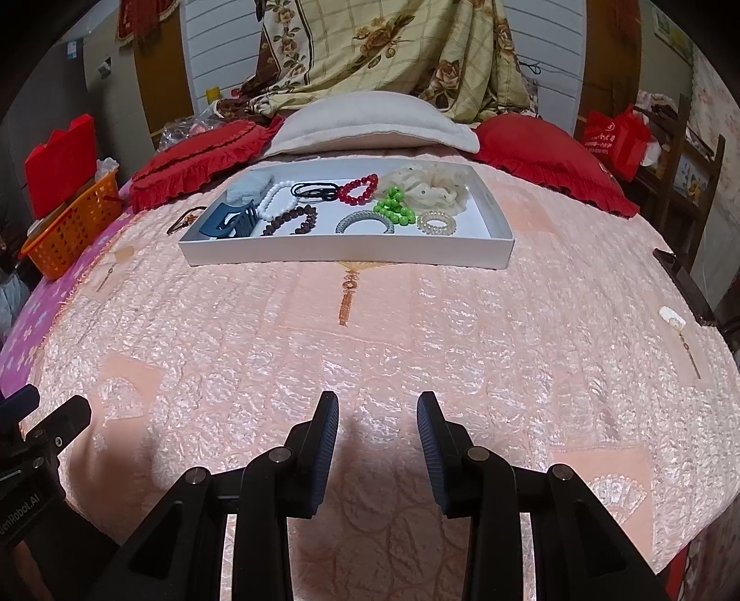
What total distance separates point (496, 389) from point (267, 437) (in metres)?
0.15

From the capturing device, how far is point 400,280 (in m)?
0.24

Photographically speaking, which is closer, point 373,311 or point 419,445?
point 419,445

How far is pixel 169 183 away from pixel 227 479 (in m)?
0.55

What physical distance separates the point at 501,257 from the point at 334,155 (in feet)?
1.34

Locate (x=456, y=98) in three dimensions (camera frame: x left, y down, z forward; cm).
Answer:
(-30.5, -83.2, 75.1)

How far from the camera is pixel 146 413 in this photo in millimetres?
159

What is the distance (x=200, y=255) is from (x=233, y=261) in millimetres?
43

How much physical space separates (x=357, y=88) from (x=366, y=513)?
3.471 feet

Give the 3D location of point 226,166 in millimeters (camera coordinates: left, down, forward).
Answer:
(252, -280, 388)

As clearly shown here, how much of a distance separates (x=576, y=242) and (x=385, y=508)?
14.07 inches

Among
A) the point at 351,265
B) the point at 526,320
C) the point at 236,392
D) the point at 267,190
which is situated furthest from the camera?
the point at 267,190

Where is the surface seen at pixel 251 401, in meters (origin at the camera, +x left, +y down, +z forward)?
(0.079, 0.048, 0.170)

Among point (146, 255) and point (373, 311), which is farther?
point (146, 255)

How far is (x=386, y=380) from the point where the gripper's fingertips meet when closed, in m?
0.05

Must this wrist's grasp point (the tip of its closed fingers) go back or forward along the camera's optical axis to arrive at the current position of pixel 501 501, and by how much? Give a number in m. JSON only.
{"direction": "back", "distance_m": 0.073}

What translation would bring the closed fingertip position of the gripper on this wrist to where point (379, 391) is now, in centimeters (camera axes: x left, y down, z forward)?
(-0.3, 0.3, 4.4)

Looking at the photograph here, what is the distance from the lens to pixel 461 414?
161mm

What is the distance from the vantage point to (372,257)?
0.25 m

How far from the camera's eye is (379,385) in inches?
6.93

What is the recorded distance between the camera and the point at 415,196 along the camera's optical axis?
29.3 centimetres

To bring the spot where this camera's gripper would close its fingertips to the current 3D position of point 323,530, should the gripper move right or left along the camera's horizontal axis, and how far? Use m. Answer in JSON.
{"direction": "left", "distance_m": 0.027}

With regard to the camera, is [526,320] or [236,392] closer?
[236,392]

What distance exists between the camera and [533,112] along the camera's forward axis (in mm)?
750

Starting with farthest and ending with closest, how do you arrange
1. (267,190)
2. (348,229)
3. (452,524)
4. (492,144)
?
(492,144)
(267,190)
(348,229)
(452,524)

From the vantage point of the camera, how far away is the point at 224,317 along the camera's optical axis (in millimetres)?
217

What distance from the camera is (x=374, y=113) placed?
0.41 meters
